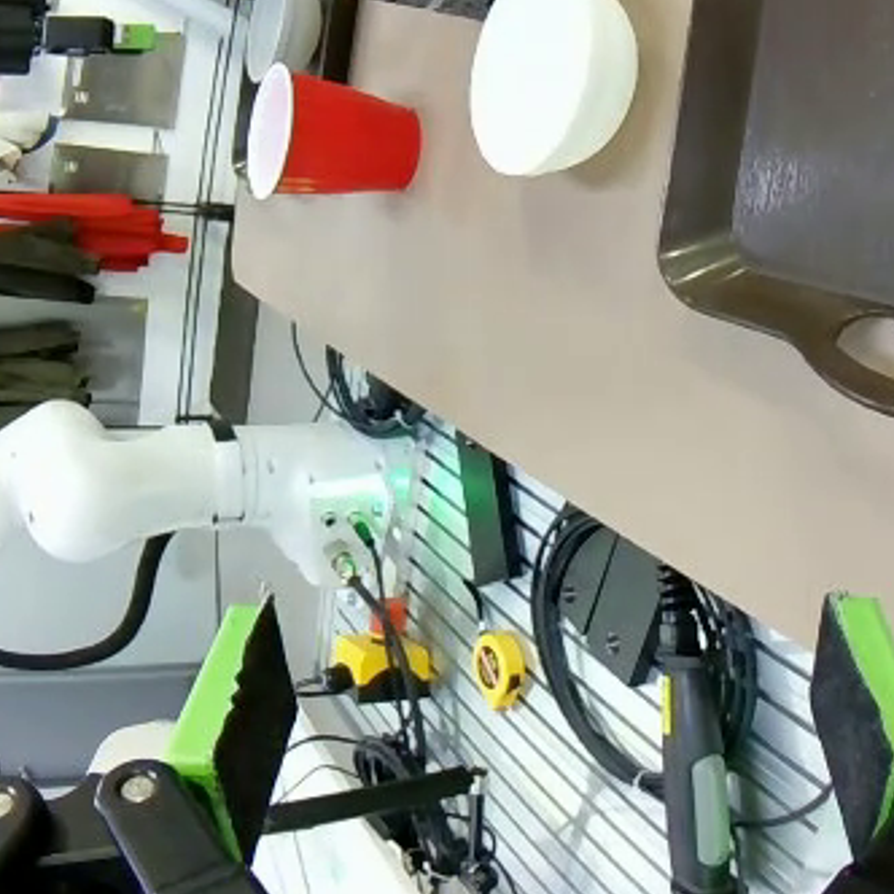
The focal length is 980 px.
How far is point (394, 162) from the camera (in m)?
0.701
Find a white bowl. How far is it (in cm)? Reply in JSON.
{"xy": [558, 47], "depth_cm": 45.9}
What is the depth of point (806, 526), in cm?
38.0
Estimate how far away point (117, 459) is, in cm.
92.0
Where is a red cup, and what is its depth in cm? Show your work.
Pixel: (324, 135)
Endpoints: (332, 84), (332, 192)
Apparent size = 192 − 84 = 108 px
True size ≈ 7.7 cm
Distance from the camera = focal length × true size / apparent size = 980 × 7.7 / 108 = 69.9 cm
